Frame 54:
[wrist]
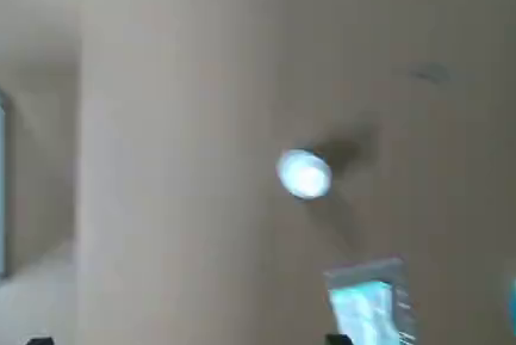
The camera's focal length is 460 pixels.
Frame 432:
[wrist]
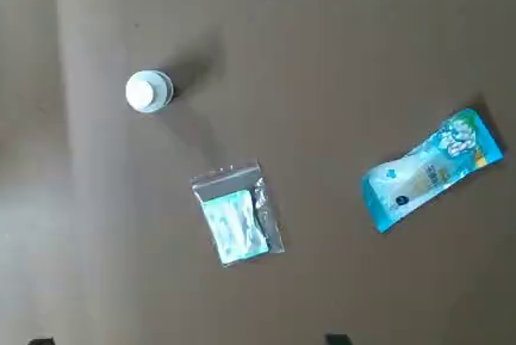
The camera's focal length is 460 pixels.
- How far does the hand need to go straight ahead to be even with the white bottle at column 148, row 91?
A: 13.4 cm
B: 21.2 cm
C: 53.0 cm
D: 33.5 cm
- D
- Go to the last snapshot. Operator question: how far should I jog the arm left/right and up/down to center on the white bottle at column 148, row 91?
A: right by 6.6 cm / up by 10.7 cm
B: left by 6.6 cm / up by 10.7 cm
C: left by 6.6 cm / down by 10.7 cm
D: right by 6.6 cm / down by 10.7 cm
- B
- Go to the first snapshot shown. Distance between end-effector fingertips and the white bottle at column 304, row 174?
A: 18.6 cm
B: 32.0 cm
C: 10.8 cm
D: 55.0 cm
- B
